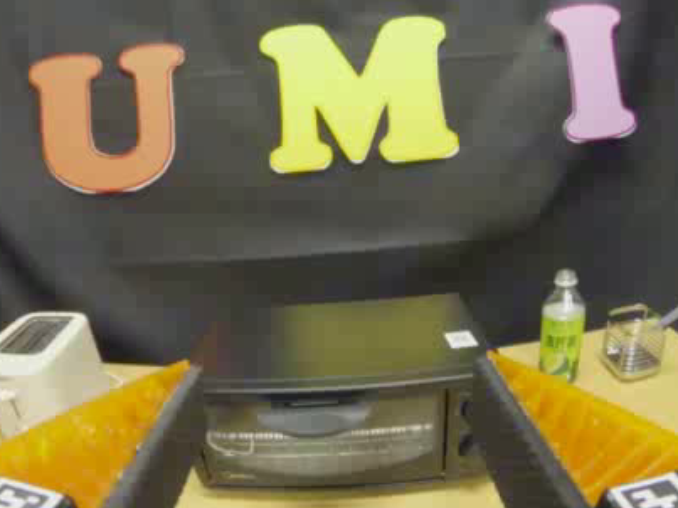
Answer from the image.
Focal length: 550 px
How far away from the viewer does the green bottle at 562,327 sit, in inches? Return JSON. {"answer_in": 27.1}
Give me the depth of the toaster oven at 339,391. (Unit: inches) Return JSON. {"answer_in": 19.5}
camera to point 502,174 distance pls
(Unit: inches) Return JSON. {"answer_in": 37.8}
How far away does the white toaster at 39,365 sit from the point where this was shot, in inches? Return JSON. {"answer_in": 23.4}
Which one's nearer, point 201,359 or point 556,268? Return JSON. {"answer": "point 201,359"}
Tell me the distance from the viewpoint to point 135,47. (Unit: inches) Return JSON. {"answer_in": 36.4}
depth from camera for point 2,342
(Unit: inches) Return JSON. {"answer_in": 25.5}
